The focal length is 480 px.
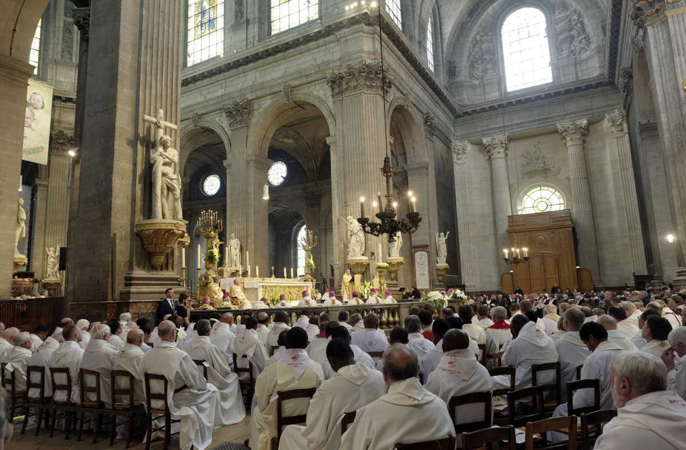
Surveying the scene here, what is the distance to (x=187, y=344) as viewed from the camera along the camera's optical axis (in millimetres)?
6230

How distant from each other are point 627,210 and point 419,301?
1678cm

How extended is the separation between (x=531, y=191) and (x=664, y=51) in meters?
13.8

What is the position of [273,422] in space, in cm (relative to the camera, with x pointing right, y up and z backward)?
(-59, -168, -406)

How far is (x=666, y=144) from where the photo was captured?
14.1 m

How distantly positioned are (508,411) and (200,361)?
12.1ft

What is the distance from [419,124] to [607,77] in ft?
32.7

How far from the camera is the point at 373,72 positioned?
19.4m

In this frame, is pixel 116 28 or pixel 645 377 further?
pixel 116 28

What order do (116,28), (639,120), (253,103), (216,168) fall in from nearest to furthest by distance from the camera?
(116,28)
(639,120)
(253,103)
(216,168)

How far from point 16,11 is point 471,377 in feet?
40.9

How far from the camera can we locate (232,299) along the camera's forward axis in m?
12.9

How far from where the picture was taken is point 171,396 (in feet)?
16.5

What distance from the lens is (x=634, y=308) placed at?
734 cm

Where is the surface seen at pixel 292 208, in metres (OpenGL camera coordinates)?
(-3.69, 1.19, -34.97)

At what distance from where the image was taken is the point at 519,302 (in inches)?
300

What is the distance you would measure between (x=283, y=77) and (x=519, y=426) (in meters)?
19.8

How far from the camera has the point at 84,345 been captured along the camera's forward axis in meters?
6.68

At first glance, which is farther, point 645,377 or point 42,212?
point 42,212

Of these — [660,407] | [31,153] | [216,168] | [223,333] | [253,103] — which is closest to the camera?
[660,407]

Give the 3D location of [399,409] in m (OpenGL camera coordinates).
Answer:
(0.32, -1.05, -2.73)

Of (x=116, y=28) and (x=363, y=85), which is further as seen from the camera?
(x=363, y=85)

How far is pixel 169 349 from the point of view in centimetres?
506
